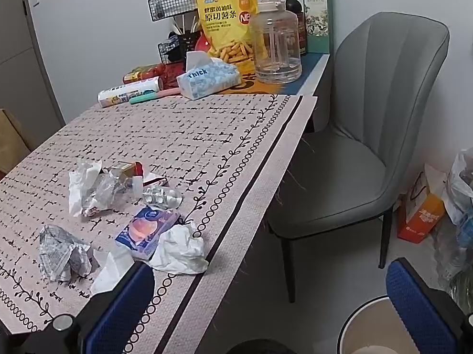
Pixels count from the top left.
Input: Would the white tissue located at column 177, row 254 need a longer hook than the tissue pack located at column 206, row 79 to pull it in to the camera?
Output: no
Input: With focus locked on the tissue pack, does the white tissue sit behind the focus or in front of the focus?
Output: in front of the focus
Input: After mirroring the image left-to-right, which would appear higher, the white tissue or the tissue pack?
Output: the tissue pack
